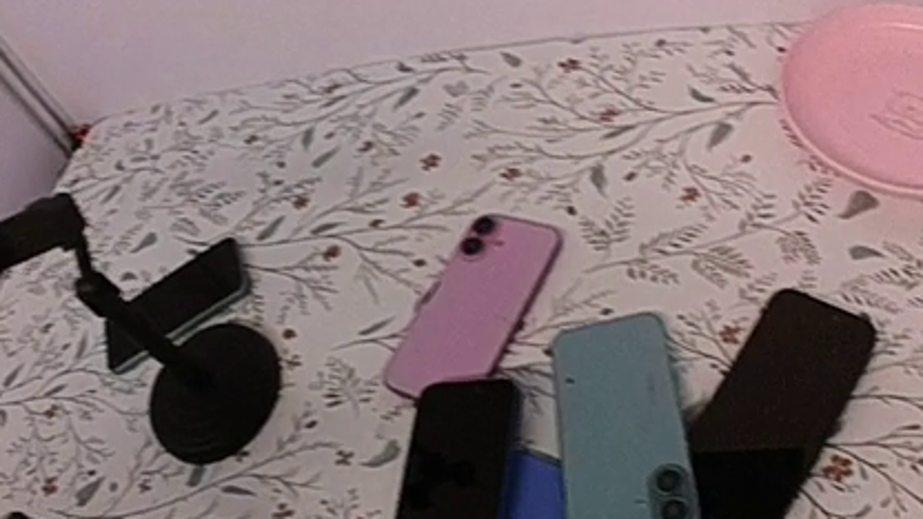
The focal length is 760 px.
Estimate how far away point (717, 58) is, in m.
0.563
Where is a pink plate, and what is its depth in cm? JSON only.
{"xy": [901, 96], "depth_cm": 47.1}
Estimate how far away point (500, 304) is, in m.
0.493
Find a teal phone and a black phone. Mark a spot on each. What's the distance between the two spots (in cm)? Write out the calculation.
Teal phone: at (631, 491), depth ≈ 38.3 cm
Black phone: at (759, 435), depth ≈ 38.3 cm
Difference in the image plane ≈ 7.8 cm
Depth difference = 38.3 - 38.3 = 0.0 cm
Distance = sqrt(difference in the image plane^2 + depth difference^2) = sqrt(7.8^2 + 0.0^2) = 7.8 cm
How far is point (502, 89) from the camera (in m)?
0.626
